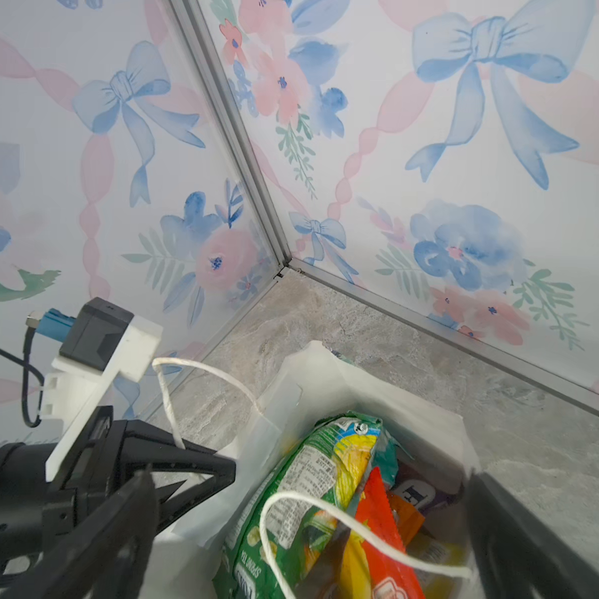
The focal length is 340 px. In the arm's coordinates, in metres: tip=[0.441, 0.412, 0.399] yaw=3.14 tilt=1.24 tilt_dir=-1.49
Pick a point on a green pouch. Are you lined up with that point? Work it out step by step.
Green pouch: pixel (314, 477)
Spot straight below the gripper: (373, 579)
Offset right in the picture ≈ -0.036 m
Offset up in the picture ≈ 0.059 m
Picture right, in the arm's axes = (cos(yaw), sin(yaw)) = (cos(3.14), sin(3.14)) = (-1.000, 0.002)
Picture up, in the arm's axes = (-sin(yaw), cos(yaw)) = (-0.002, -1.000)
Move = offset right · picture right + offset up · picture up = -0.036 · (-1.000, 0.002) + 0.059 · (-0.002, -1.000) = (0.036, -0.059) m
New position = tip + move = (0.441, 0.412) + (0.036, -0.059) = (0.477, 0.353) m
Length of the move = √(0.036² + (-0.059)²) = 0.069 m
Lined up (within 0.02 m)? 0.069 ≥ 0.02, so no
